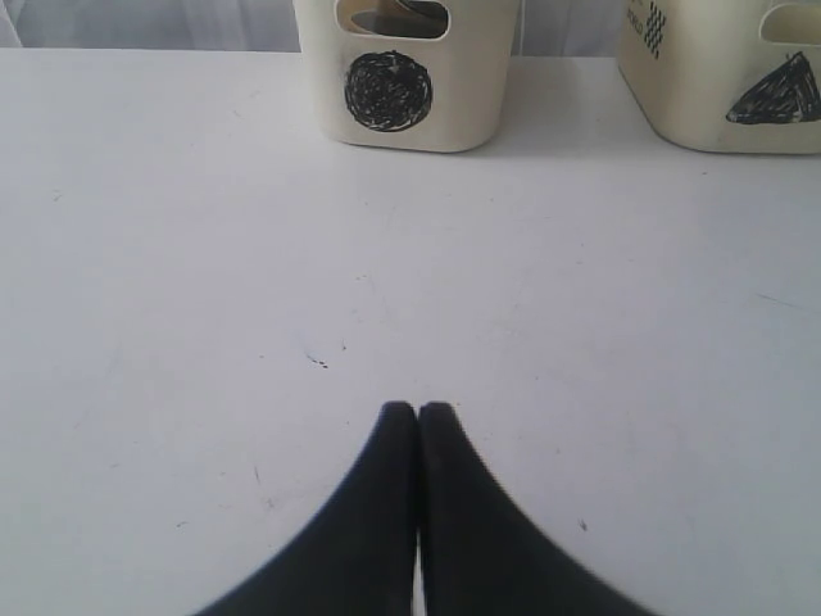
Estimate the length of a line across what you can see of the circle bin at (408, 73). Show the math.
Actual size ~ 14.9 cm
Opposite edges: (308, 75), (506, 75)
Size in the image = 506 - 308 = 198 px
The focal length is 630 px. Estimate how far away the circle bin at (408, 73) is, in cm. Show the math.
Depth = focal length * actual size / size in the image = 630 * 14.9 / 198 = 47.4 cm
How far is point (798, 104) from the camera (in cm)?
45.0
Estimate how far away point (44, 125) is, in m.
0.536
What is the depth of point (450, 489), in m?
0.085
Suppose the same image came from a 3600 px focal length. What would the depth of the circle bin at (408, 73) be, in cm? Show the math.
Depth = focal length * actual size / size in the image = 3600 * 14.9 / 198 = 270.9 cm
